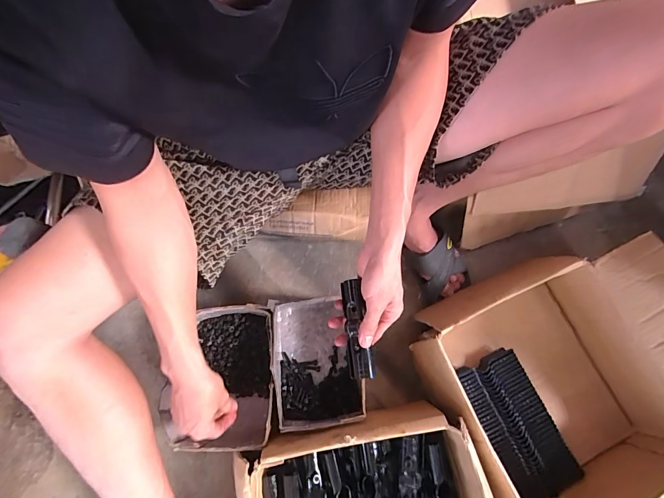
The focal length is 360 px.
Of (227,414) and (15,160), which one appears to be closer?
(227,414)

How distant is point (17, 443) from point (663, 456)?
1.034 metres

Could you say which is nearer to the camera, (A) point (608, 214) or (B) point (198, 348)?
(B) point (198, 348)

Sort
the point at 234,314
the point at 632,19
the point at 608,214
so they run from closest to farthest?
the point at 632,19, the point at 234,314, the point at 608,214

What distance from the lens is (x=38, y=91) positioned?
0.852 feet

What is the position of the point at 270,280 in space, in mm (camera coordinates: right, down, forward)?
(-119, 61, 687)

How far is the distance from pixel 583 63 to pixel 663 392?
1.654 feet

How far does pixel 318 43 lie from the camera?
0.300 m

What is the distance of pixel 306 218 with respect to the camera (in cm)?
60.0

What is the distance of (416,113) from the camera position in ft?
1.330

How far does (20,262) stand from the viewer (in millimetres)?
427

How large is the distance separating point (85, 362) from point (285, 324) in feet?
1.007

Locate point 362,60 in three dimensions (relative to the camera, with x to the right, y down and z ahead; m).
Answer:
(0.028, -0.171, 0.324)

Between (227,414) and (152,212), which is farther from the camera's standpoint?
(227,414)

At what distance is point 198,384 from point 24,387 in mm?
200

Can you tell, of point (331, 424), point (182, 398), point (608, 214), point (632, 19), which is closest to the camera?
point (632, 19)

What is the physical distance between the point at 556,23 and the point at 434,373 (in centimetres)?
47.8

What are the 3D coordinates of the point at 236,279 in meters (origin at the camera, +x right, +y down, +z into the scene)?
(-0.182, 0.059, 0.675)

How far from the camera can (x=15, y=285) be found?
1.365 feet

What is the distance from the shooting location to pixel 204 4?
0.248m

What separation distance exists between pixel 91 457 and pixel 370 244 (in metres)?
0.459

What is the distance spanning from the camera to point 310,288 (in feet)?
2.261

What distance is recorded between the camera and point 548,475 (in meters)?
0.572
